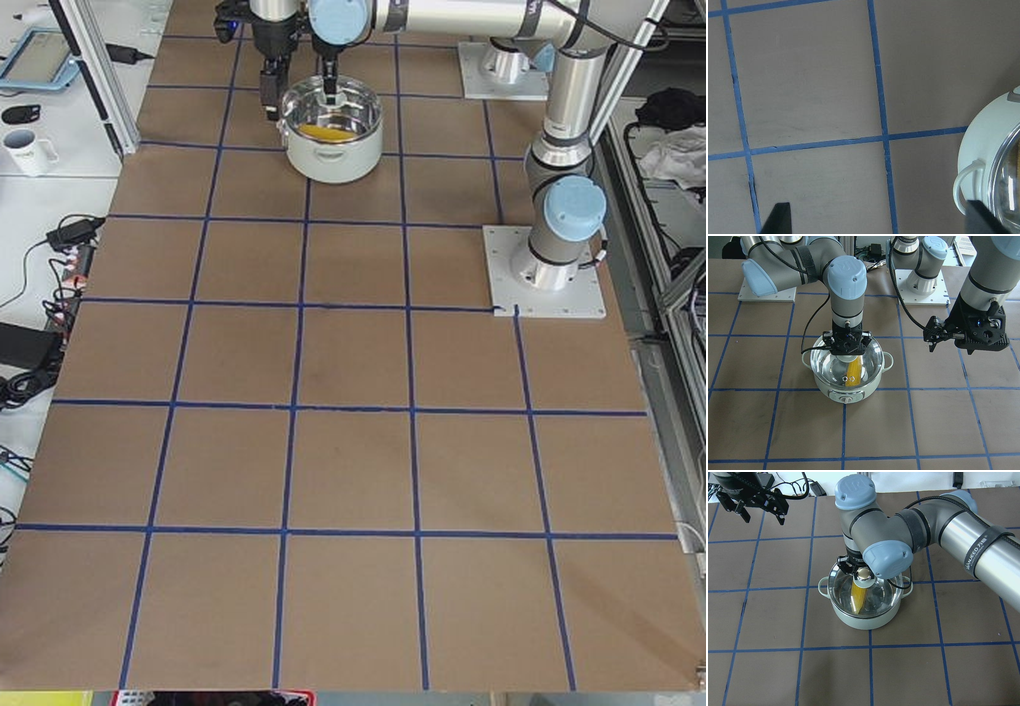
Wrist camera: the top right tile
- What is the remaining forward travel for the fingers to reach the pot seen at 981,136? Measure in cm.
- Estimated 22.8 centimetres.
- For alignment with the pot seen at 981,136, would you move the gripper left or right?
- The answer is right.
